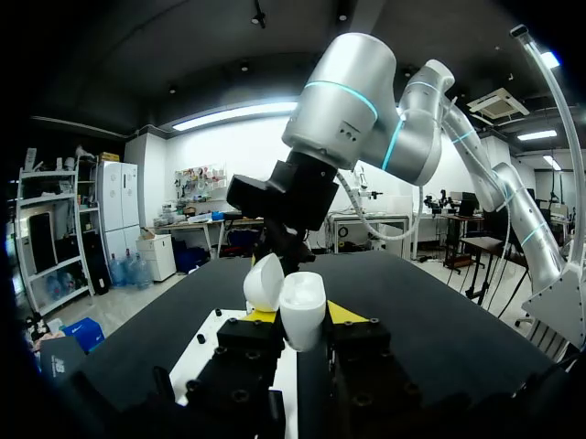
Based on this photo, what's the distance between pixel 401,222 and the open-lidded case @ 299,299 (m)?
=> The direct distance between pixel 401,222 and the open-lidded case @ 299,299 works out to 2.55 m.
Based on this photo, what's the distance between pixel 357,246 and pixel 179,172 (m)?
=> The direct distance between pixel 357,246 and pixel 179,172 works out to 3.47 m.
Based on this photo, what's the distance between pixel 218,206 and pixel 461,240 (m)?
=> The direct distance between pixel 218,206 and pixel 461,240 works out to 3.30 m.
Based on this photo, what's the distance between pixel 253,120 and pixel 189,186 (m)?
=> The direct distance between pixel 253,120 and pixel 189,186 works out to 1.66 m.
depth of the open-lidded case @ 299,299
Give it in m.
=> Measured from the camera, the open-lidded case @ 299,299 is 0.10 m away.
From where this photo was taken, how far away is pixel 189,186 (m)?
=> Pixel 189,186 is at a depth of 3.02 m.
At what distance from the camera does pixel 179,172 appear (m)?
=> From where the picture was taken, pixel 179,172 is about 2.99 m away.
